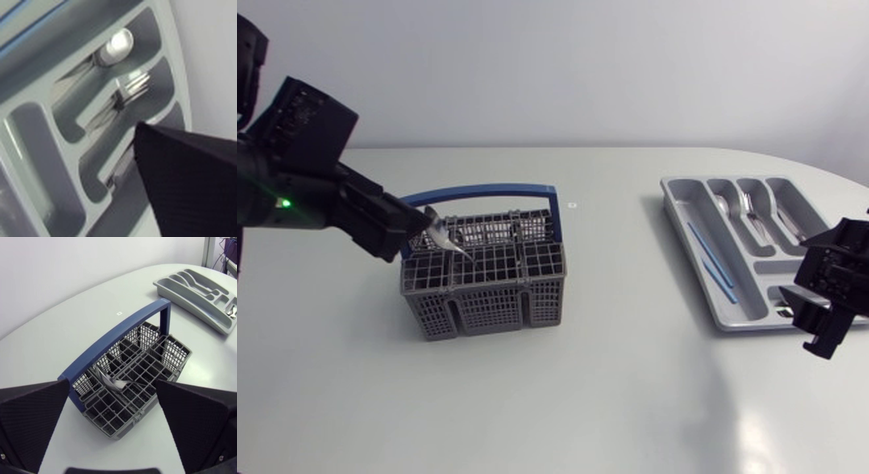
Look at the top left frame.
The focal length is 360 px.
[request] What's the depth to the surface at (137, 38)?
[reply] 44.0 cm
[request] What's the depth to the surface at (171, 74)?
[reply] 45.9 cm
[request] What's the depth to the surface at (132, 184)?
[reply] 42.2 cm
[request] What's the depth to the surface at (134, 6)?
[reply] 38.2 cm
